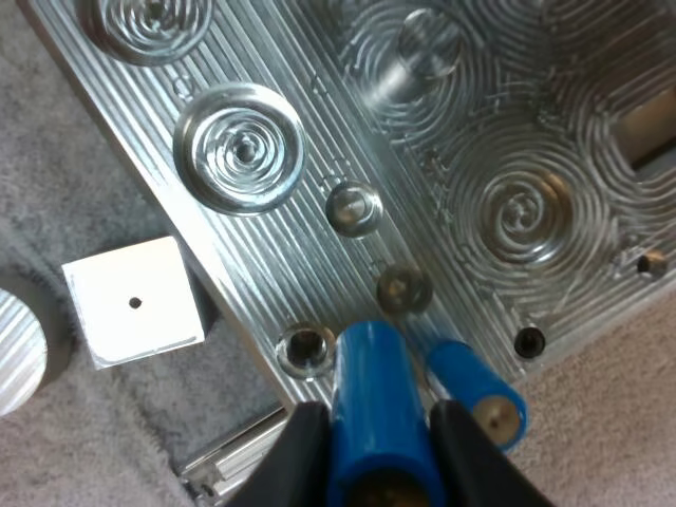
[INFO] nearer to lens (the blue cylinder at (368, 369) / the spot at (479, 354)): blue cylinder at (368, 369)
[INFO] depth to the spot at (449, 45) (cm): 15.6
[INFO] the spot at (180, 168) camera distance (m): 0.198
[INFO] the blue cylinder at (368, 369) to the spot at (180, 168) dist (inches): 4.3
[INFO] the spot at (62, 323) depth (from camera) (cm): 24.7
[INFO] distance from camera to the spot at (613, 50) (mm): 204
